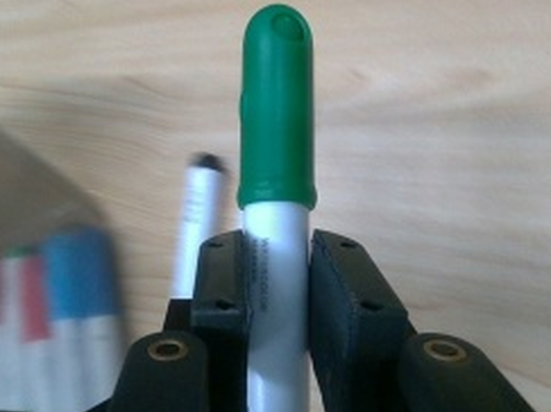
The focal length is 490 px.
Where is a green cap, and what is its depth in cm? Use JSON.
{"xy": [277, 46], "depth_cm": 10.4}
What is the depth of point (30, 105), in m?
0.316
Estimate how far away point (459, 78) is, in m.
0.198
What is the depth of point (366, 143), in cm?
20.8
